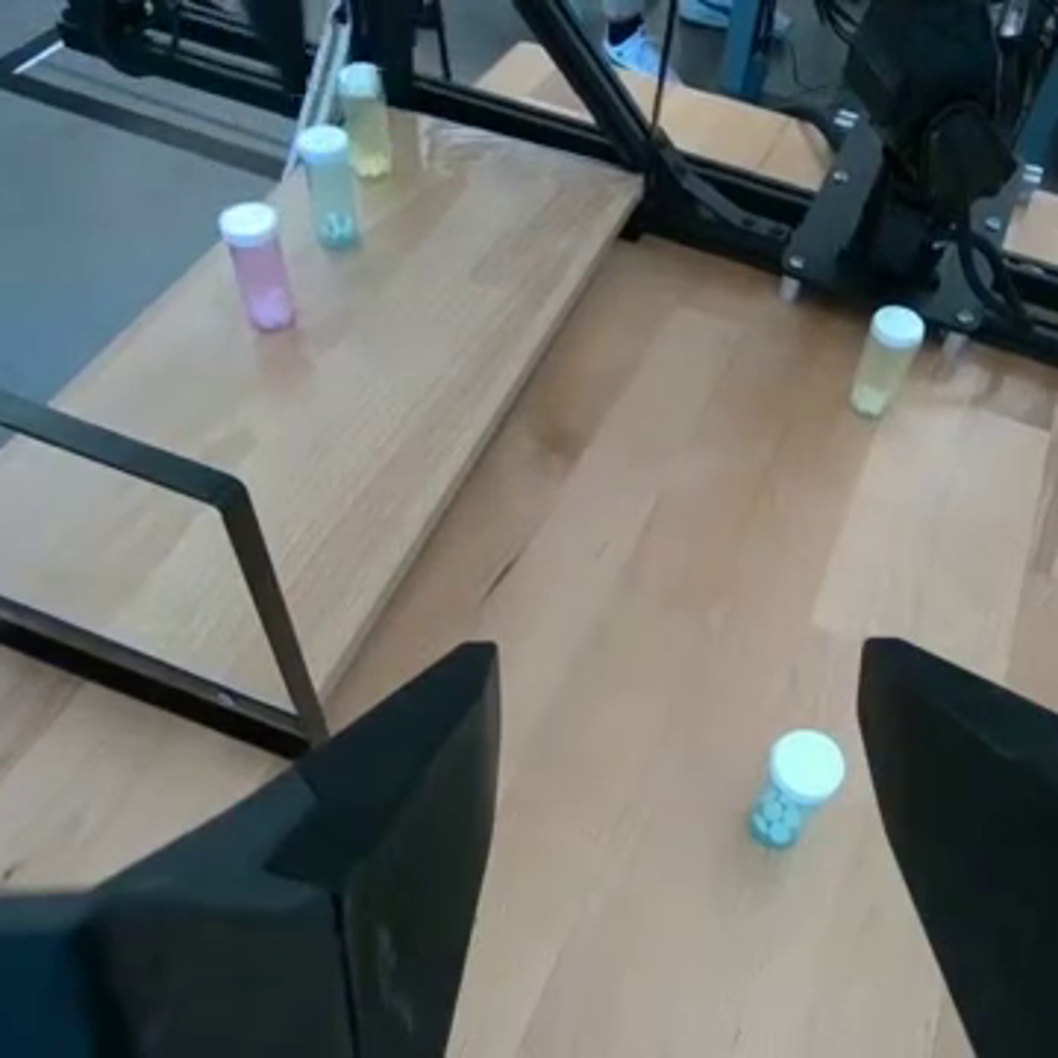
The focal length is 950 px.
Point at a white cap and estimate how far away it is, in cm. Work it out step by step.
Location: (803, 759)
Endpoints: (771, 767), (844, 767)
Size in the image = 844 - 771 = 73 px
Actual size ≈ 2.8 cm
Depth = focal length × actual size / size in the image = 950 × 2.8 / 73 = 36.4 cm
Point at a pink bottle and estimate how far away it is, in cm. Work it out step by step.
Location: (248, 221)
Endpoints: (246, 203), (267, 331)
Size in the image = √((267 - 246)² + (331 - 203)²) = 130 px
Actual size ≈ 6.6 cm
Depth = focal length × actual size / size in the image = 950 × 6.6 / 130 = 48.2 cm
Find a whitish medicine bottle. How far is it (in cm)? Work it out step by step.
Location: (360, 77)
Endpoints: (355, 62), (376, 178)
Size in the image = √((376 - 355)² + (178 - 62)²) = 118 px
Actual size ≈ 6.6 cm
Depth = focal length × actual size / size in the image = 950 × 6.6 / 118 = 53.1 cm
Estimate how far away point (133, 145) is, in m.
2.15
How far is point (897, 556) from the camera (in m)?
0.49
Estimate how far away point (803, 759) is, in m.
0.35
